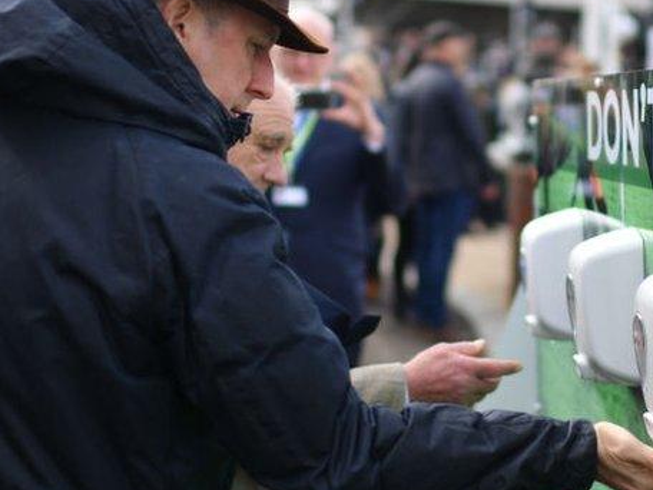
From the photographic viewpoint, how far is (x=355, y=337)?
8.28ft

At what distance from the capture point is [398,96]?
11.8 meters

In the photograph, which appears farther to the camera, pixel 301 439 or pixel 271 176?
pixel 271 176

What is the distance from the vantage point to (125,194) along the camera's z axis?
72.6 inches

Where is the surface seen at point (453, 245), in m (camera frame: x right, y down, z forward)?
(0.95, 0.01, 11.57)

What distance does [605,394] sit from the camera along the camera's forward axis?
2416mm

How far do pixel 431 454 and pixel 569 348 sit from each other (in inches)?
33.6

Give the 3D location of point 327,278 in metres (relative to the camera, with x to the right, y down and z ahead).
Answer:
(0.00, 0.14, 6.28)

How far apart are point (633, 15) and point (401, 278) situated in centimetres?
595

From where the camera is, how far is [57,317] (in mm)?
1859

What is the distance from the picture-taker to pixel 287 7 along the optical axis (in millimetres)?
2186

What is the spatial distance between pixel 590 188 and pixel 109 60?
0.96m

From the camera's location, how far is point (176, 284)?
5.97ft

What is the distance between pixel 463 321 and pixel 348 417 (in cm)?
1011

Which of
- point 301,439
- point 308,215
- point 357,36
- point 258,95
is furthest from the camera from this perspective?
point 357,36

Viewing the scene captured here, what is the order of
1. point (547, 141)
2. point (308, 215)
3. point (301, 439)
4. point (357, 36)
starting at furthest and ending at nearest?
1. point (357, 36)
2. point (308, 215)
3. point (547, 141)
4. point (301, 439)

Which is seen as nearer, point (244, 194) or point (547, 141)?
point (244, 194)

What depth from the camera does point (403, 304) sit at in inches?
489

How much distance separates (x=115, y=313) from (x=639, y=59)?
45.6 feet

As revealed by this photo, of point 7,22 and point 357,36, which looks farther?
point 357,36

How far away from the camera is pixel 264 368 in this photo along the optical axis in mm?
1790

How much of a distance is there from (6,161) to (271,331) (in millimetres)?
416

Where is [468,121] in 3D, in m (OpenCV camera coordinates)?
(1.03, -0.90, 11.23)
